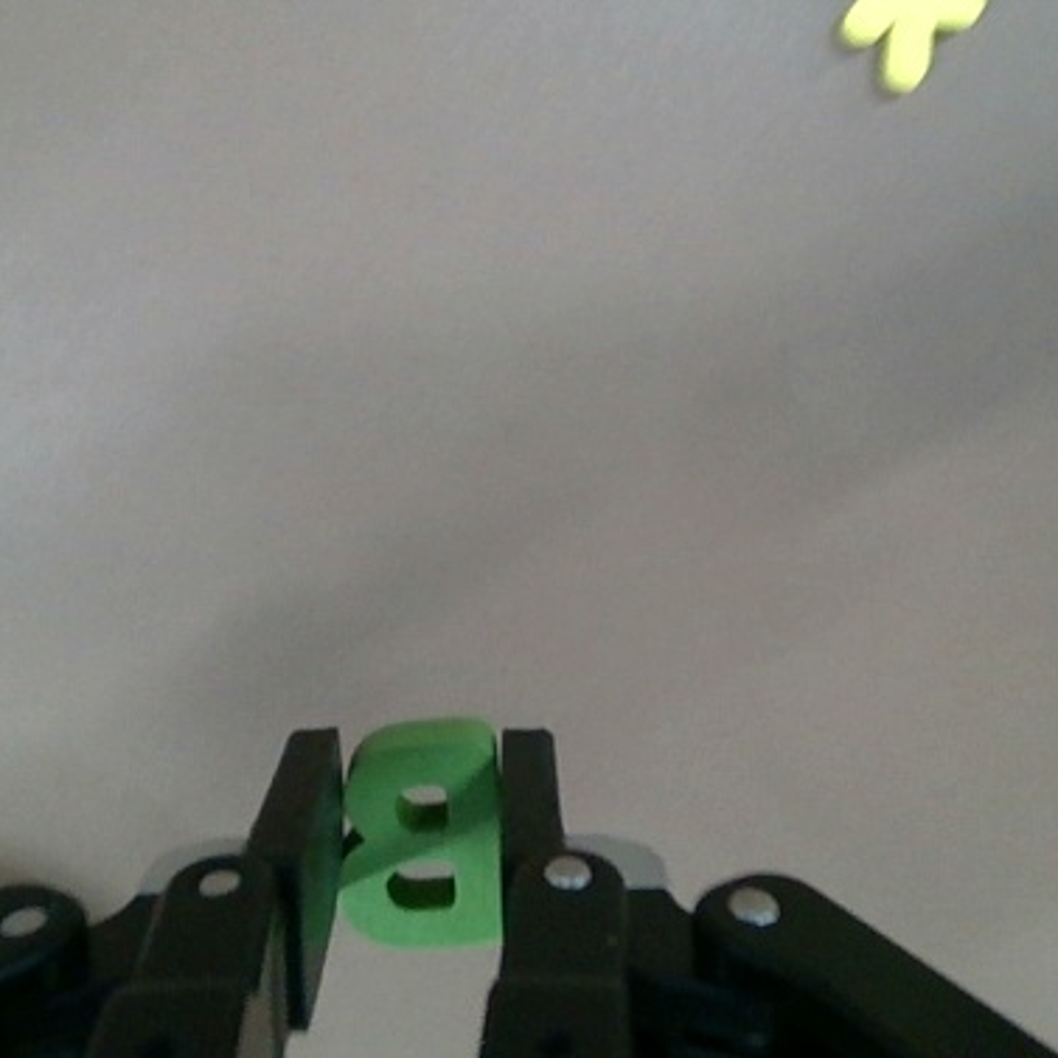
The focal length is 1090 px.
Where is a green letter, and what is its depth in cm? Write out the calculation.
Position in the image: (427, 848)
Opposite edges: (420, 722), (420, 947)
Apparent size = 947 − 722 = 225 px
True size ≈ 3.1 cm
Distance = focal length × true size / apparent size = 1090 × 3.1 / 225 = 15.0 cm
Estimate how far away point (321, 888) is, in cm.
13.6
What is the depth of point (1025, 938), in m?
0.28
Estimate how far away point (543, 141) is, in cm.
24.8
